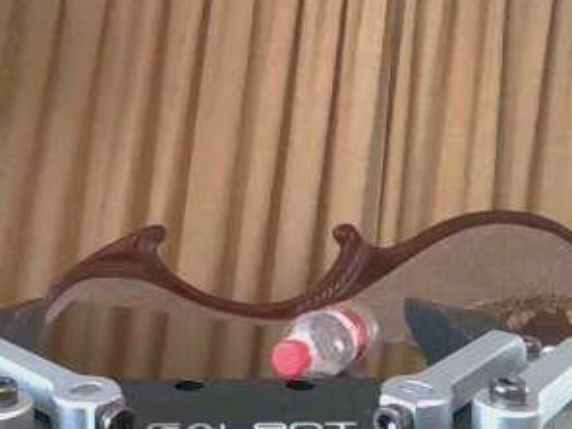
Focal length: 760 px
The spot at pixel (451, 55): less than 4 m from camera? Yes
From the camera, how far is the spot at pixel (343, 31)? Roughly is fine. 2.8 m
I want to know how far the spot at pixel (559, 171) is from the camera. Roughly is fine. 3.0 m
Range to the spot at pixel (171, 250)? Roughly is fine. 2.7 m
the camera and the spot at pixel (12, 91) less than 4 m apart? Yes
